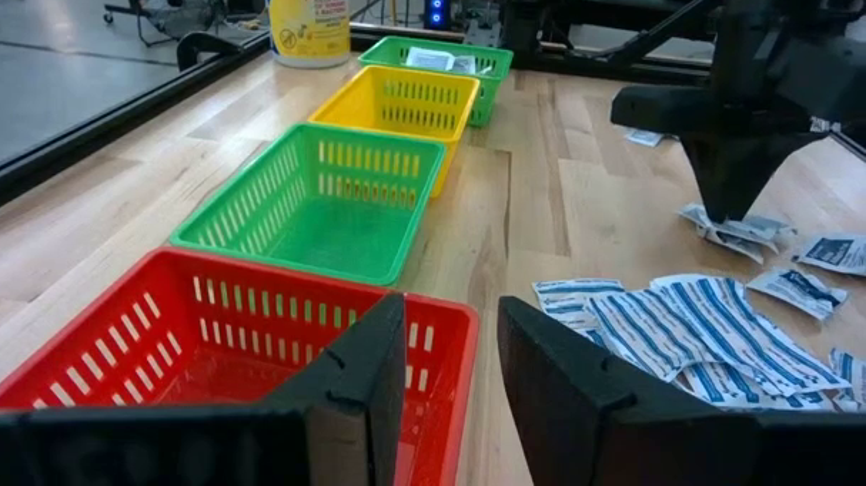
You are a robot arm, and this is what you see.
How far are you from the red basket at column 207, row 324? Measure from the fingertips.
1) 19 centimetres 2) 11 centimetres
1) 19 centimetres
Lateral shift needed to align the end effector with the green tray at column 316, row 213?
1) left by 9 centimetres 2) right by 9 centimetres
1) left by 9 centimetres
left shift needed to align gripper with the white printed packet at column 785, row 284?
1) No 2) Yes
1) No
find the forward offset of the white printed packet at column 785, row 284 from the fingertips along the approach axis
1) 20 centimetres 2) 29 centimetres
1) 20 centimetres
Is the green tray at column 316, row 213 beyond where the jaws end up after a 60 centimetres advance along their pointing direction?
1) No 2) Yes
1) No
